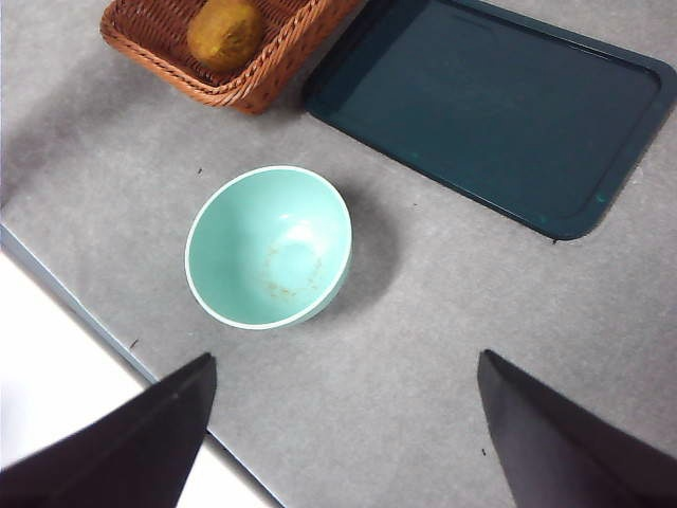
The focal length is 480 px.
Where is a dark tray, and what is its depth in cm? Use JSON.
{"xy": [525, 113], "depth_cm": 37.5}
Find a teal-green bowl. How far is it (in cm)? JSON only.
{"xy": [269, 246], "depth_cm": 37.7}
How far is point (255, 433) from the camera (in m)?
0.34
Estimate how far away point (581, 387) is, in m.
0.30
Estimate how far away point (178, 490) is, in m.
0.10
